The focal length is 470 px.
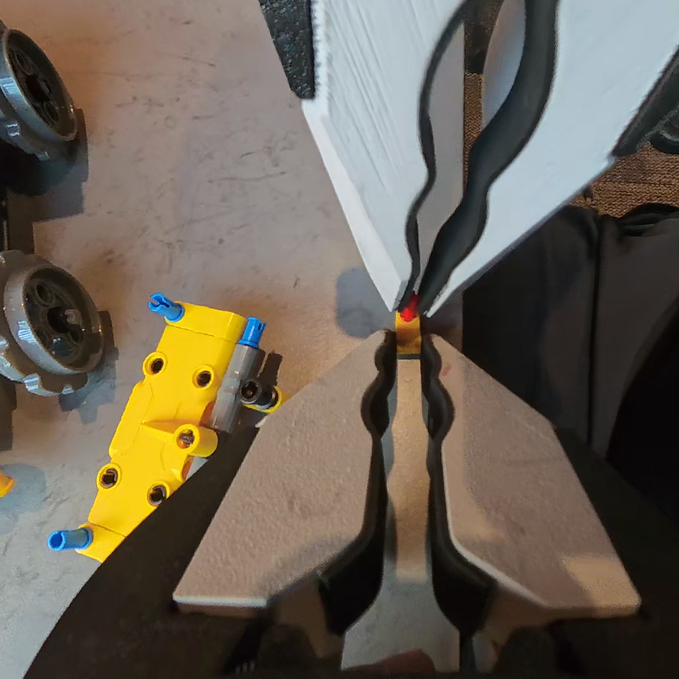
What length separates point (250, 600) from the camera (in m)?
0.064

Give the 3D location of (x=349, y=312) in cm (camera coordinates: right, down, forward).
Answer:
(0.5, -0.7, 16.0)

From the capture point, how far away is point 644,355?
0.704 ft

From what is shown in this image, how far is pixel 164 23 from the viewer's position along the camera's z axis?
208 millimetres

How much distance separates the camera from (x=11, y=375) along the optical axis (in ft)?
0.435

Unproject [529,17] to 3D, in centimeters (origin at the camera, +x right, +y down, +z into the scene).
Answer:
(3.3, -5.4, 8.1)

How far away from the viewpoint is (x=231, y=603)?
6.4 centimetres

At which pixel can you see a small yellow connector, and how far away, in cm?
[407,329], 14.9 cm

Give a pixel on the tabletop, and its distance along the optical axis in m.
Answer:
(189, 162), 0.186 m

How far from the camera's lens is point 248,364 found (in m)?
0.135

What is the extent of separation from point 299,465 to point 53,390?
8.9 cm

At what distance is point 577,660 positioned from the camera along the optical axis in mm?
51

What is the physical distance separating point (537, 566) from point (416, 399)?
0.086m

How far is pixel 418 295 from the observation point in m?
0.137
